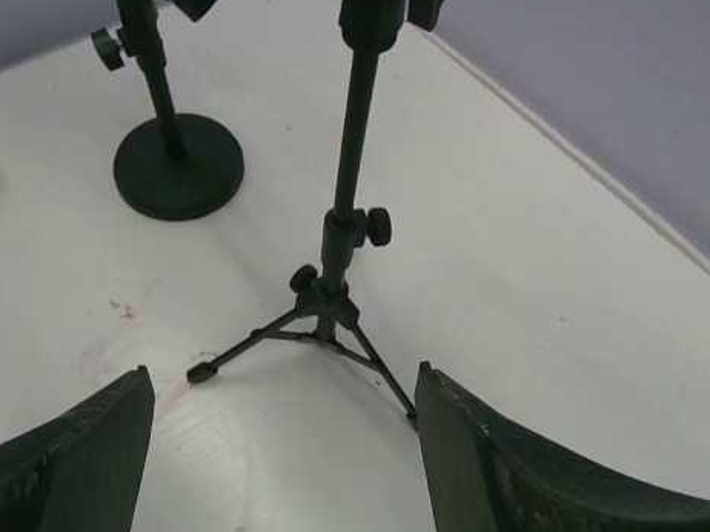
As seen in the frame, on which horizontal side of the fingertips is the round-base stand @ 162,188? Left.
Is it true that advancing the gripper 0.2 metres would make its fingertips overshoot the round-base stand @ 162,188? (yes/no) No.
